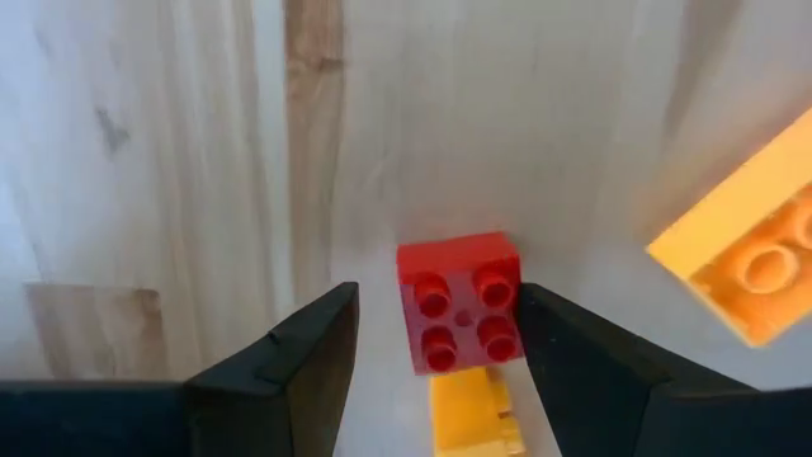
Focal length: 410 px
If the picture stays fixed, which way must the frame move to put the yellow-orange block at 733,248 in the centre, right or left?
right
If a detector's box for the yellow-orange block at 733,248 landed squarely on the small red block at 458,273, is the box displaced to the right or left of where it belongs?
left
